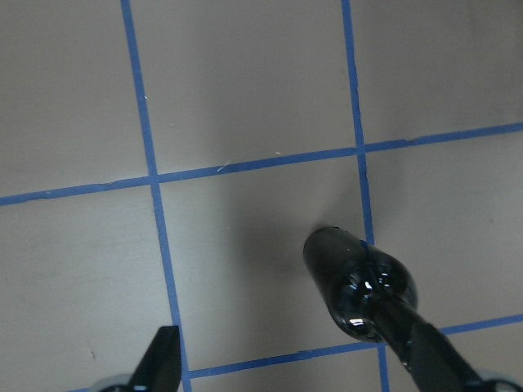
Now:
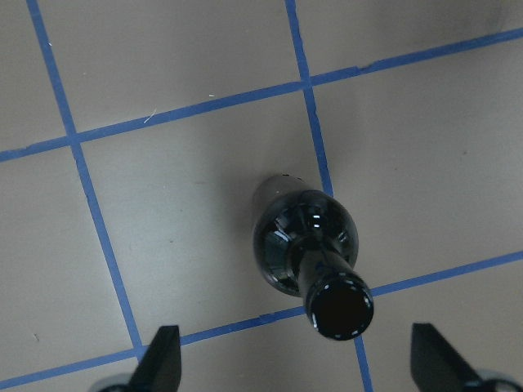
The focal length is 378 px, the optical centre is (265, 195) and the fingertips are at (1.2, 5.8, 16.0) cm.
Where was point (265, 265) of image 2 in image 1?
[337, 310]
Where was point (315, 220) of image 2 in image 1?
[384, 278]
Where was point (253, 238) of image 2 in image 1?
[322, 286]
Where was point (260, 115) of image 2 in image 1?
[318, 173]
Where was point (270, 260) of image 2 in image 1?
[343, 307]
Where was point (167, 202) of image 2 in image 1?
[228, 241]
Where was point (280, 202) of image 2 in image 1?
[352, 260]
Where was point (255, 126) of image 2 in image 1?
[312, 182]
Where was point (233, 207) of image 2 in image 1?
[286, 251]
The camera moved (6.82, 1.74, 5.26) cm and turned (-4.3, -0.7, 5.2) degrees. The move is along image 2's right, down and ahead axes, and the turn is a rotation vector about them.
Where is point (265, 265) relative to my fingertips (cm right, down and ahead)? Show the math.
In image 1: (337, 310)
Lens distortion: small
Without the rotation = (337, 310) rotated by (4.3, 0.7, -5.2) degrees = (349, 273)
Disparity in x = 349 - 265 = 84 px
Pixels from centre = 349 - 265 = 84 px
Depth = (focal length * move right - pixels from centre * move ahead) / disparity = (378 * 6.82 - 84 * 5.26) / 84 = (2577.96 - 441.84) / 84 = 2136.12 / 84 = 25.4 cm
Right of the camera = (x - centre x) * depth / focal length = (265 - 265) * 25.4 / 378 = 0.0 cm
Down from the camera = (y - centre y) * depth / focal length = (265 - 195) * 25.4 / 378 = 4.7 cm
From the fingertips = (right, down, depth) - fingertips = (0.0, 4.7, 25.4) - (1.2, 5.8, 16.0) = (-1.2, -1.1, 9.4) cm
Is that point where the fingertips would close? no
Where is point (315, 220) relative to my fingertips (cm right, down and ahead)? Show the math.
In image 1: (384, 278)
Lens distortion: small
Without the rotation = (384, 278) rotated by (4.3, 0.7, -5.2) degrees = (393, 238)
Disparity in x = 393 - 315 = 78 px
Pixels from centre = 393 - 265 = 128 px
Depth = (focal length * move right - pixels from centre * move ahead) / disparity = (378 * 6.82 - 128 * 5.26) / 78 = (2577.96 - 673.28) / 78 = 1904.68 / 78 = 24.4 cm
Right of the camera = (x - centre x) * depth / focal length = (315 - 265) * 24.4 / 378 = 3.2 cm
Down from the camera = (y - centre y) * depth / focal length = (220 - 195) * 24.4 / 378 = 1.6 cm
From the fingertips = (right, down, depth) - fingertips = (3.2, 1.6, 24.4) - (1.2, 5.8, 16.0) = (2.0, -4.2, 8.4) cm
Is that point where the fingertips would close? no
